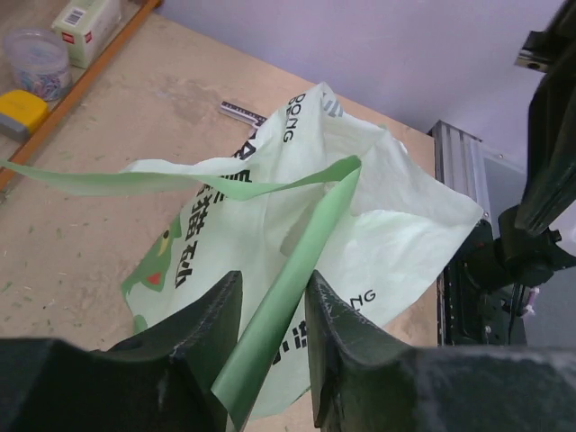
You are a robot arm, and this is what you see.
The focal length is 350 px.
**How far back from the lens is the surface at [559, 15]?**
about 6.4 inches

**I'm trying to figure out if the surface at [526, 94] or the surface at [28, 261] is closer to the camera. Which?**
the surface at [28, 261]

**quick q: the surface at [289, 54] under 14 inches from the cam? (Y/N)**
N

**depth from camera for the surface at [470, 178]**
about 24.3 inches

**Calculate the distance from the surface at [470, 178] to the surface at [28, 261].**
about 25.4 inches

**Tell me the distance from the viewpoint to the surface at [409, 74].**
about 23.5 inches

